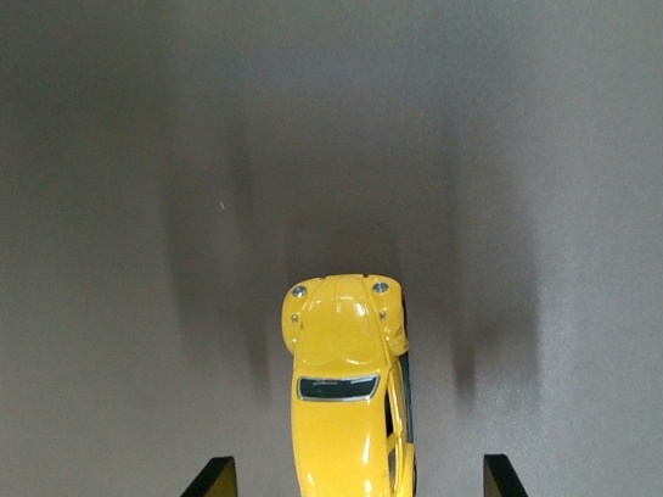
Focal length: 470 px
the car @ (342, 319) offset left or right of the fingertips: left by 0.007 m
forward gap from the fingertips along the approach axis to the car @ (342, 319): 0.009 m
